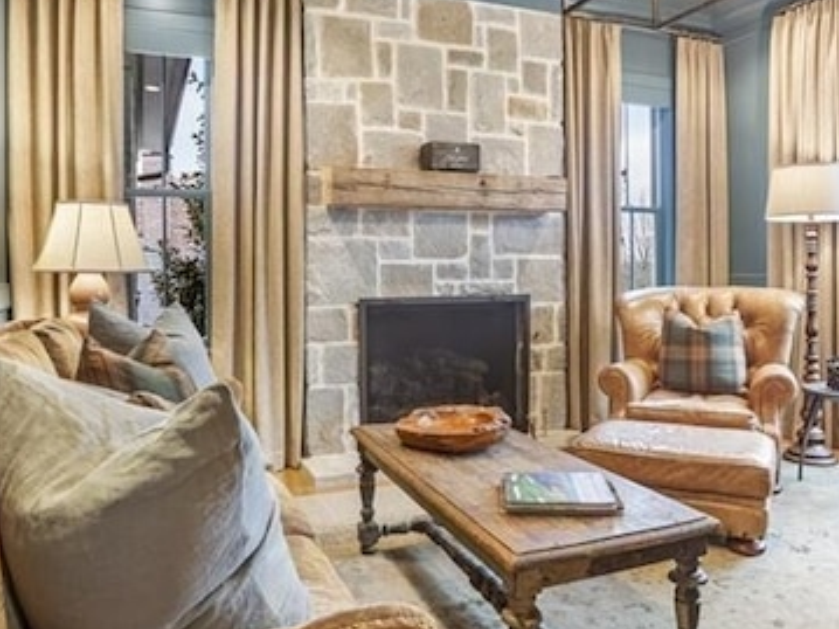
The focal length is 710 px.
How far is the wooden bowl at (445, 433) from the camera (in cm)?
226.1
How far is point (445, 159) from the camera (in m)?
3.889
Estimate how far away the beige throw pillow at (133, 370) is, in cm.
180.1
